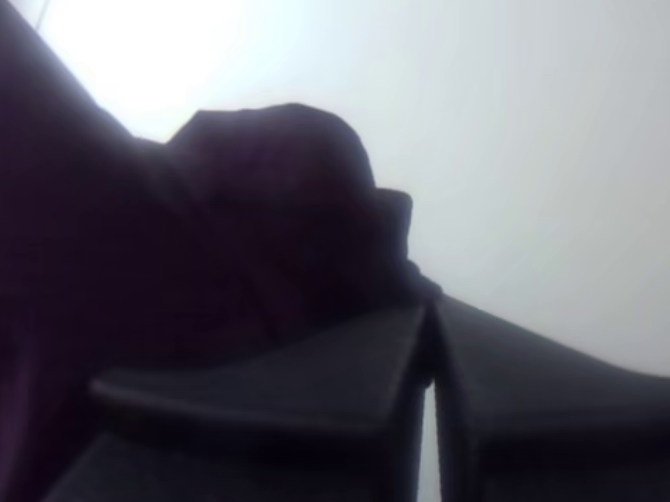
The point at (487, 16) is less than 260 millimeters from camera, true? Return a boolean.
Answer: False
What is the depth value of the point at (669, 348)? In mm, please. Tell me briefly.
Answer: Looks like 621 millimeters.
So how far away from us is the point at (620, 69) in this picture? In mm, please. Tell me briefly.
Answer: I'd estimate 574 millimeters.
